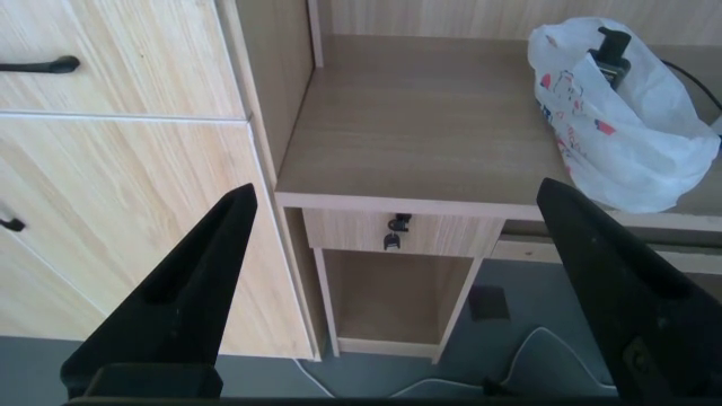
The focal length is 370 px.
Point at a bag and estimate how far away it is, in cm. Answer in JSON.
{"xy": [626, 124], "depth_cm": 41.8}
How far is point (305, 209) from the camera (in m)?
0.515
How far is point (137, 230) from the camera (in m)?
0.554
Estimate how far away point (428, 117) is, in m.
0.585
